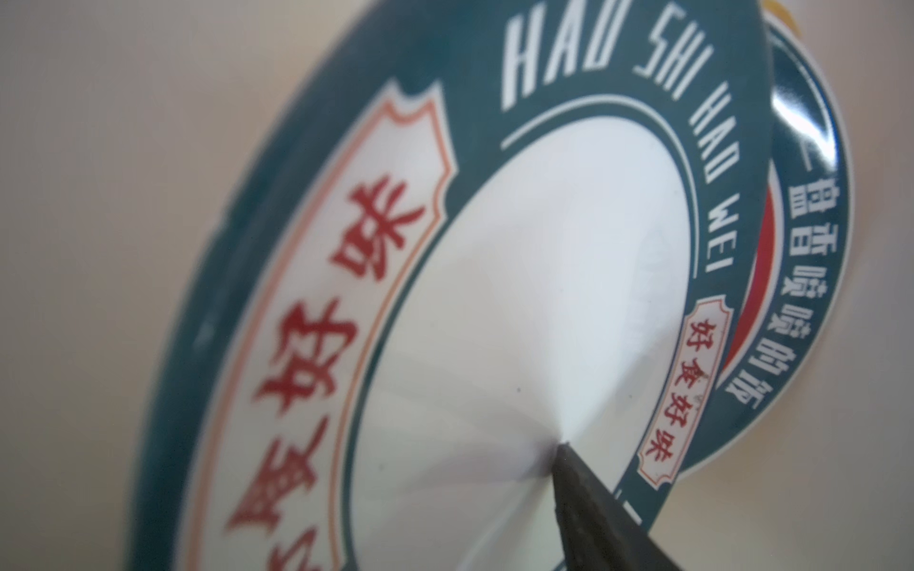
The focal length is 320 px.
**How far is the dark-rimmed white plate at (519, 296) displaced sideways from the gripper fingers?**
Right 0.6 in.

